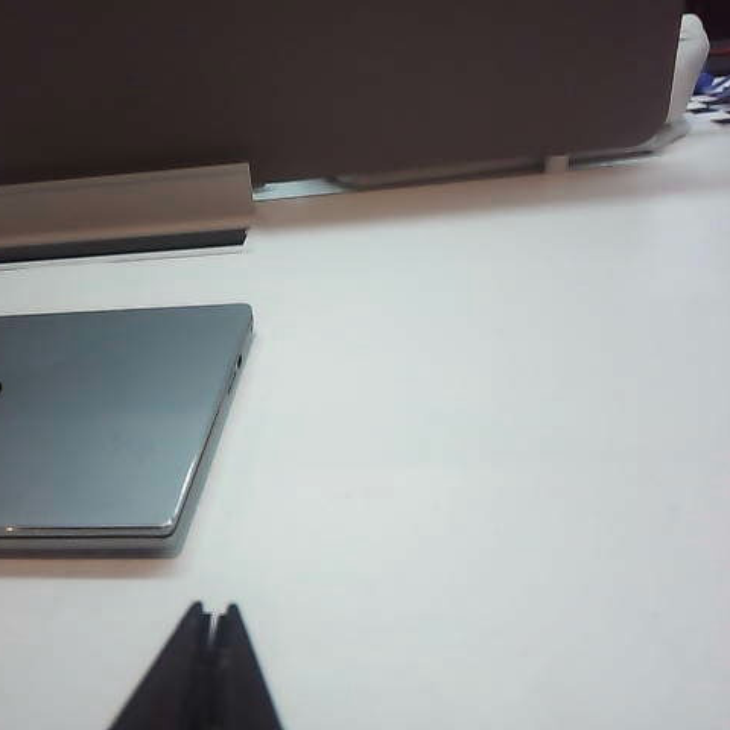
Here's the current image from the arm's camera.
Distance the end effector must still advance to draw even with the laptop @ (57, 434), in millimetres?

241 millimetres

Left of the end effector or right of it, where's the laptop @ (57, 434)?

left

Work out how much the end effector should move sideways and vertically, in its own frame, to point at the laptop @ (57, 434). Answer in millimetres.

120 millimetres to the left, then 152 millimetres down

